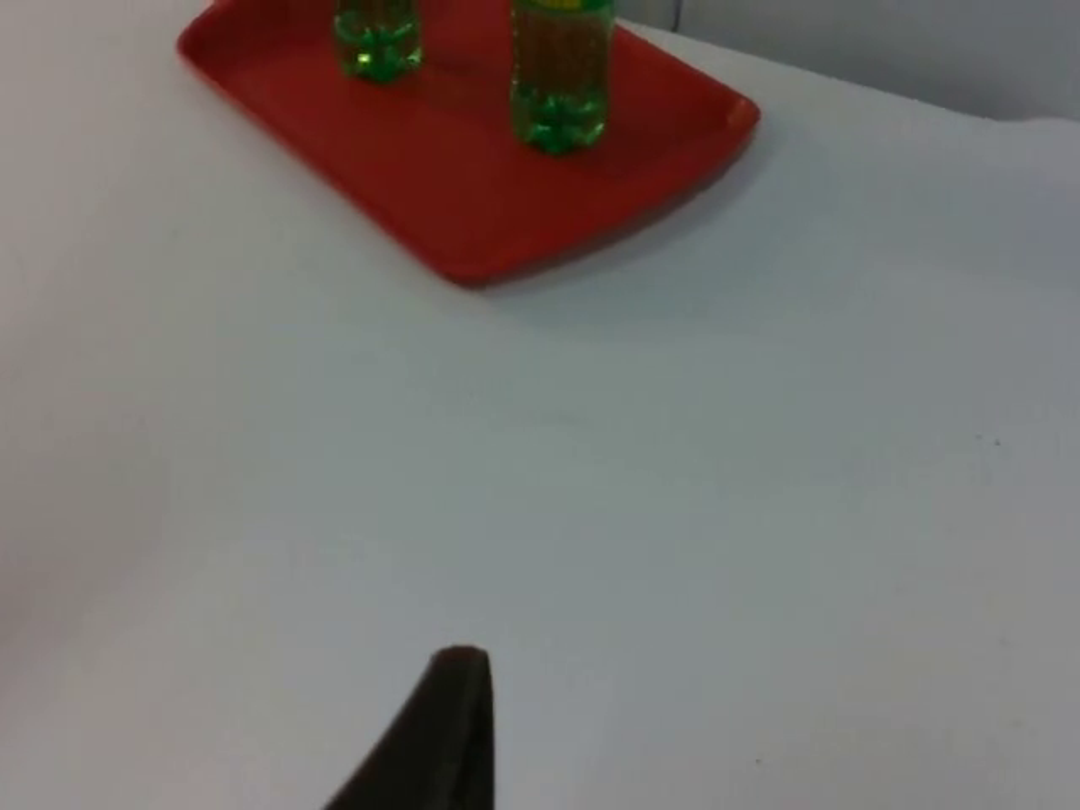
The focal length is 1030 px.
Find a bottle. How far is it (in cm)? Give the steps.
Location: (561, 34)
Edges: (514, 76), (608, 78)
Apparent size = sqrt((608 - 514)^2 + (78 - 76)^2) = 94 px
Actual size ≈ 5.8 cm
Depth = focal length * actual size / apparent size = 1030 * 5.8 / 94 = 63.6 cm
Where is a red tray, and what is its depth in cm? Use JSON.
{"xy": [422, 151], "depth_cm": 66.6}
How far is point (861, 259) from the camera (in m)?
0.60
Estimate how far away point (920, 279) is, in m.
0.58
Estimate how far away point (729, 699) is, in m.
0.42
